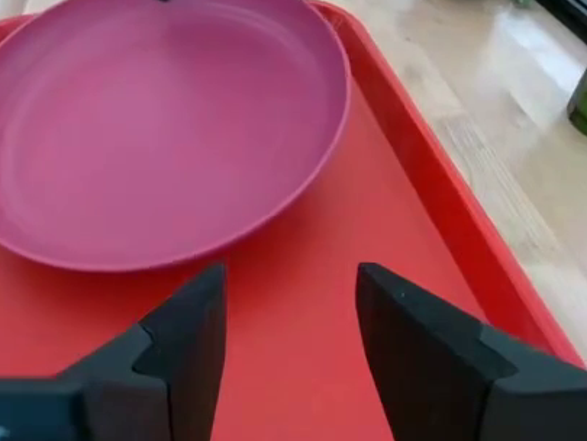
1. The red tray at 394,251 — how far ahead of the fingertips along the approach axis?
roughly 15.8 cm
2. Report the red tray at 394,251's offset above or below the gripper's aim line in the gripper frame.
down: 7.2 cm
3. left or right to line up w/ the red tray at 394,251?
right
